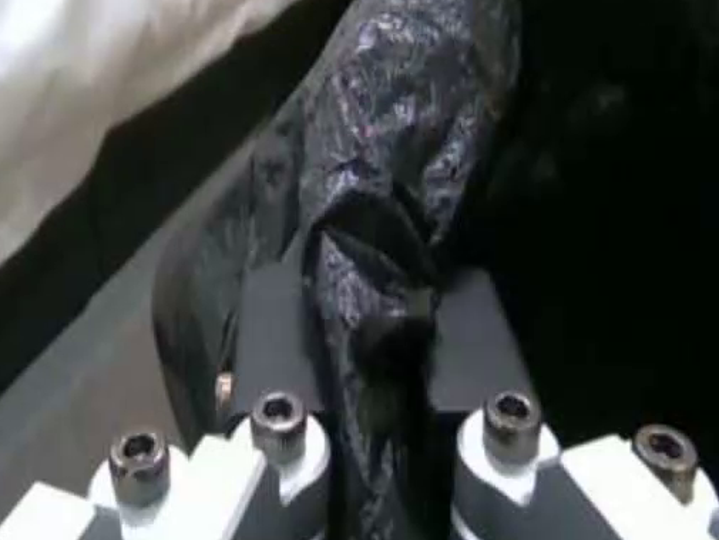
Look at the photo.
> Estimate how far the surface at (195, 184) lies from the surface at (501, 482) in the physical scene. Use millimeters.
Best guess: 692mm.
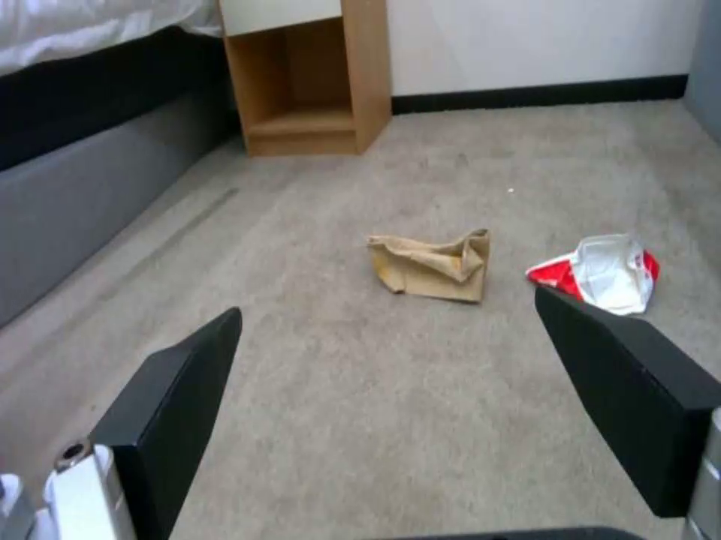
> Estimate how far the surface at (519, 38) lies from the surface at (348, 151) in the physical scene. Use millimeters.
Best guess: 560mm.
